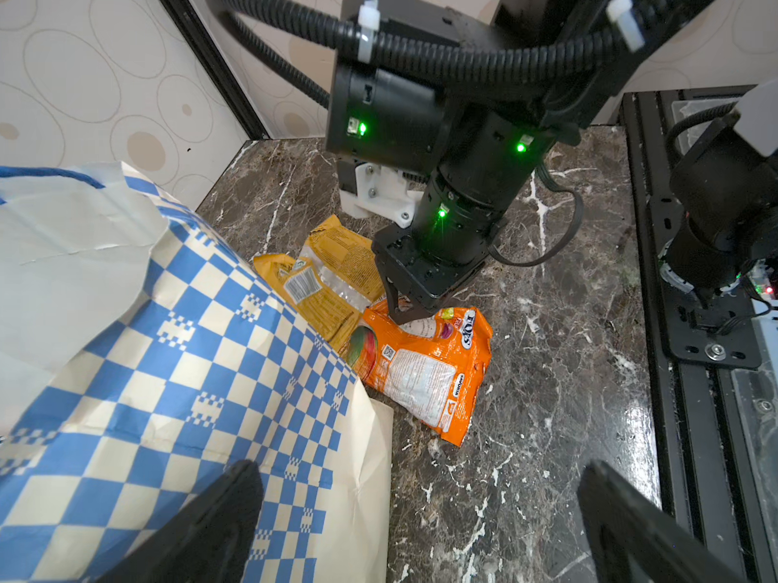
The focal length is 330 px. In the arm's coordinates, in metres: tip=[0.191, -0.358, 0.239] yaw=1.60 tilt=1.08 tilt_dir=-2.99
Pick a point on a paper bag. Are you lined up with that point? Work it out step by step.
Paper bag: at (209, 381)
Going straight down, the gripper lands at: (480, 508)
Gap right in the image ≈ -0.095 m
Gap up in the image ≈ 0.037 m
Image right, in the arm's axes = (cos(yaw), sin(yaw)) = (cos(1.60), sin(1.60)) = (-0.029, 1.000)
Image up, in the arm's axes = (-sin(yaw), cos(yaw)) = (-1.000, -0.029)
Move = gap right × image right + gap up × image up = -0.095 × (-0.029, 1.000) + 0.037 × (-1.000, -0.029) = (-0.034, -0.096) m
New position = tip + move = (0.191, -0.358) + (-0.034, -0.096) = (0.157, -0.454) m
Distance to move = √((-0.034)² + (-0.096)²) = 0.102 m
Lined up (within 0.02 m)? 0.102 ≥ 0.02, so no
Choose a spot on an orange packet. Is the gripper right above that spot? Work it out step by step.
Orange packet: at (423, 361)
Going straight down, the gripper lands at: (480, 508)
Gap right in the image ≈ -0.040 m
Gap up in the image ≈ 0.112 m
Image right, in the arm's axes = (cos(yaw), sin(yaw)) = (cos(1.60), sin(1.60)) = (-0.029, 1.000)
Image up, in the arm's axes = (-sin(yaw), cos(yaw)) = (-1.000, -0.029)
Move = gap right × image right + gap up × image up = -0.040 × (-0.029, 1.000) + 0.112 × (-1.000, -0.029) = (-0.111, -0.043) m
New position = tip + move = (0.191, -0.358) + (-0.111, -0.043) = (0.080, -0.401) m
Distance to move = √((-0.111)² + (-0.043)²) = 0.119 m
Lined up (within 0.02 m)? 0.119 ≥ 0.02, so no
